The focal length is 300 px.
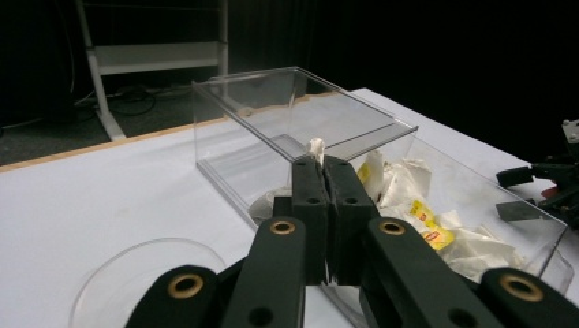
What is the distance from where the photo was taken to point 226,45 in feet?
5.974

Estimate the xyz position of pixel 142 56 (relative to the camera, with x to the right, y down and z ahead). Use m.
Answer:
(-0.791, -0.579, 1.585)

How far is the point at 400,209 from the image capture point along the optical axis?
0.251 meters

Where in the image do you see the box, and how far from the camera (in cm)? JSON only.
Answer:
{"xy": [273, 115], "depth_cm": 42.6}

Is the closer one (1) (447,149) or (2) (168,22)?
(1) (447,149)

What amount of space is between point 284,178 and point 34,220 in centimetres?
24.1

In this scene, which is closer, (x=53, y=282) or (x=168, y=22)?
(x=53, y=282)

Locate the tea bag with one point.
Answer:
(314,145)

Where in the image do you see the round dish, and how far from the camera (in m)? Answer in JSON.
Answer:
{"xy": [138, 280], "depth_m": 0.168}

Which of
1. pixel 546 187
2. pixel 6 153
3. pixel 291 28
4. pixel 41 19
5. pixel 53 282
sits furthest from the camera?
pixel 291 28

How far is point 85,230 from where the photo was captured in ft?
0.901

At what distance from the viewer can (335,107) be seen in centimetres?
37.6

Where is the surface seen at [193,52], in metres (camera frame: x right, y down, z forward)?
(-0.573, -0.664, 1.755)

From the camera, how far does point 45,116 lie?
1417 mm

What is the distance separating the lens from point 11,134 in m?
1.429

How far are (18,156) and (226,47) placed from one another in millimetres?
1185

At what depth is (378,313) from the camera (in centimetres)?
6.9

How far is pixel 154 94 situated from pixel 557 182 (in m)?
2.054

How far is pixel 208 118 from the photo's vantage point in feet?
1.015

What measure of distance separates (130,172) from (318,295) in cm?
25.3
